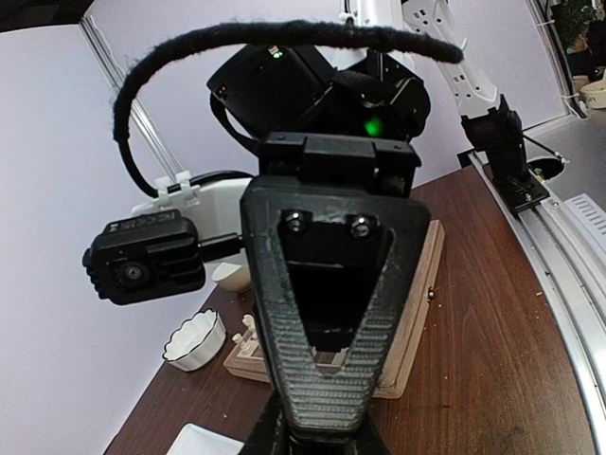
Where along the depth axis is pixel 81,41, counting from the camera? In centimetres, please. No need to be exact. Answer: 68
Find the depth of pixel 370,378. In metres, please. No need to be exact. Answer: 0.07
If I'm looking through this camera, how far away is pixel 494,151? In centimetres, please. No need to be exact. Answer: 44
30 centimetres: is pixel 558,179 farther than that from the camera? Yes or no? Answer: Yes
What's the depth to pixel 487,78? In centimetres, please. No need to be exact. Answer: 37
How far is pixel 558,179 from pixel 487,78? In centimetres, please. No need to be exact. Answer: 20
